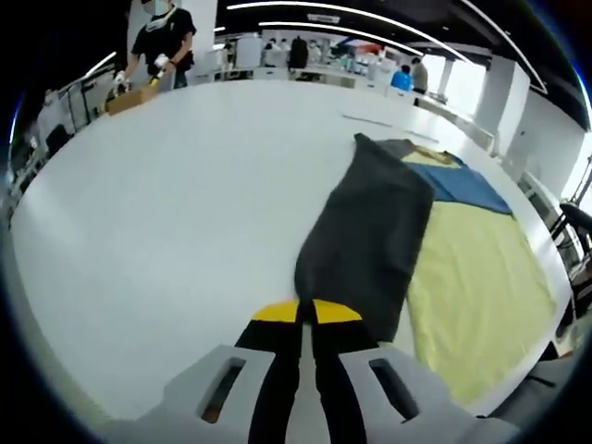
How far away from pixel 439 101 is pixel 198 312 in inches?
187.50

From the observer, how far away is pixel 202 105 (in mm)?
448

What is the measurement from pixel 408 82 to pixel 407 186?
2608 millimetres

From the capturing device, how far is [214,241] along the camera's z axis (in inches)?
5.88

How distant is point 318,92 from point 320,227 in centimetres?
67.1

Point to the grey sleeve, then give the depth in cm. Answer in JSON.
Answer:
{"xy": [365, 240], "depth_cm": 15.6}

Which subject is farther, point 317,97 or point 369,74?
point 369,74

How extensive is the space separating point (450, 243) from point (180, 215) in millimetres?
280

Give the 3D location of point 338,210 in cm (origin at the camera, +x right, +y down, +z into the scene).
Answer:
(3.1, -0.7, 18.2)

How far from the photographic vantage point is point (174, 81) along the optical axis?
78.2cm

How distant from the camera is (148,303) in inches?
4.01

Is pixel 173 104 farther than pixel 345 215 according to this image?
Yes

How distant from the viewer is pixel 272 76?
1.718 m

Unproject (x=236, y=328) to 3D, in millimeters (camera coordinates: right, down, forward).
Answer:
(-44, 71, 105)

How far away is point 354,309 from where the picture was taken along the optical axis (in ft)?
0.379

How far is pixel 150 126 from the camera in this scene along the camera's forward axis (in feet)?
1.151

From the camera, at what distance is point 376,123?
421 mm

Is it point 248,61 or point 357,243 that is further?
point 248,61
